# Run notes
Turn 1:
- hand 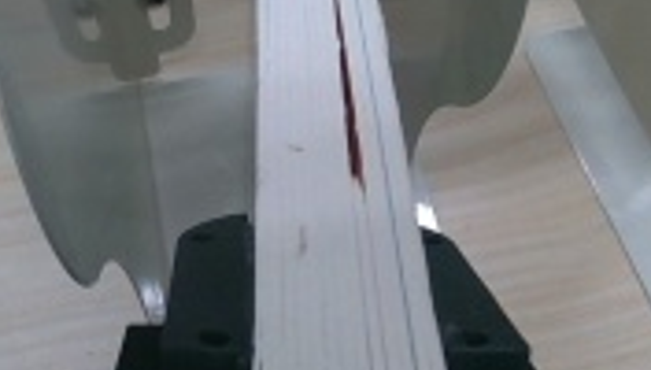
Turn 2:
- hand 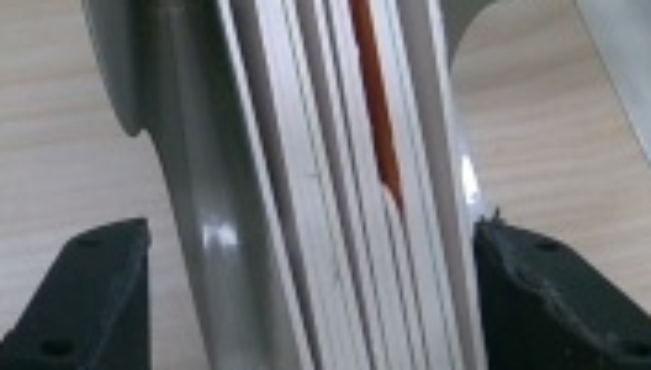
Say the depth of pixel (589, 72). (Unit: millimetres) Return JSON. {"value_mm": 270}
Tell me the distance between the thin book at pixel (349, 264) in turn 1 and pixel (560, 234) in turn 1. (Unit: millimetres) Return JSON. {"value_mm": 185}
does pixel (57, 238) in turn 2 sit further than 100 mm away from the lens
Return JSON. {"value": true}
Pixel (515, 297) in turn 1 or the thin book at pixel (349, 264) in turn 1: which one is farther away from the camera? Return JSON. {"value": "pixel (515, 297) in turn 1"}
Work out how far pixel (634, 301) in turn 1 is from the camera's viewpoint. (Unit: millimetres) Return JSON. {"value_mm": 245}
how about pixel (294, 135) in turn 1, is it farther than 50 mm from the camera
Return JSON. {"value": true}
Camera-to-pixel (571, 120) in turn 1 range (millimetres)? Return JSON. {"value_mm": 279}
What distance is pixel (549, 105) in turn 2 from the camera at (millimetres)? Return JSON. {"value_mm": 262}
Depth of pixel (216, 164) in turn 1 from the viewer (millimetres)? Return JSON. {"value_mm": 261}
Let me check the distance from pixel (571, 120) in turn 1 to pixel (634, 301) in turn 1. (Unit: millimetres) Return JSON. {"value_mm": 66}
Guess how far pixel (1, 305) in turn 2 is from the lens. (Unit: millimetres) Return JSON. {"value_mm": 214}
